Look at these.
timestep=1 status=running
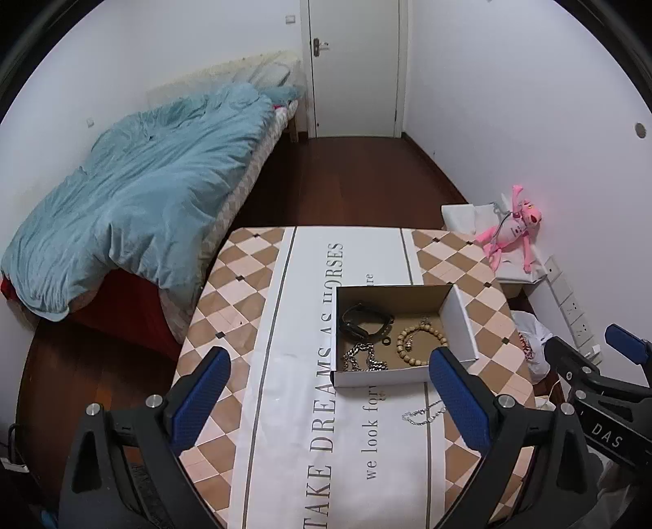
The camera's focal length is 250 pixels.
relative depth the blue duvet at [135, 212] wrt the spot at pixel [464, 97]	-64.3 cm
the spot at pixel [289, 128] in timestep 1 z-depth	210.1 cm
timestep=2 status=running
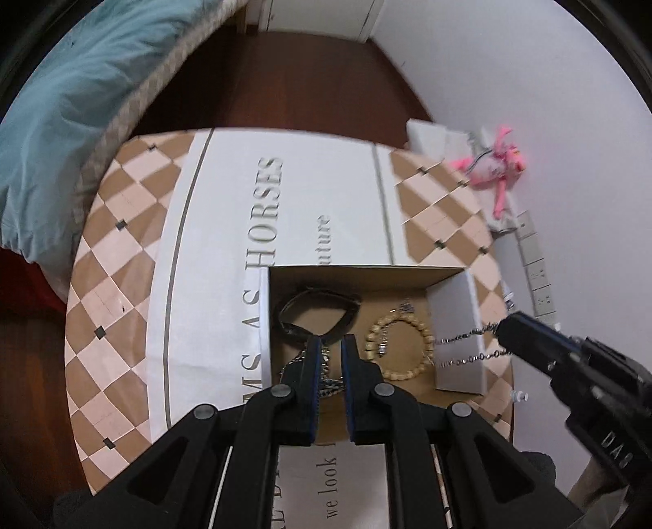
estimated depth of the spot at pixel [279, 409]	7.2 cm
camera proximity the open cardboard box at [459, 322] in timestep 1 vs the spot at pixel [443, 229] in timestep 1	the open cardboard box at [459, 322] in timestep 1
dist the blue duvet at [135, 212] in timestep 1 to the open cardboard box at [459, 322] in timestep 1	58.7 cm
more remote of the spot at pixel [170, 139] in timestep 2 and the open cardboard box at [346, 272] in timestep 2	the spot at pixel [170, 139] in timestep 2
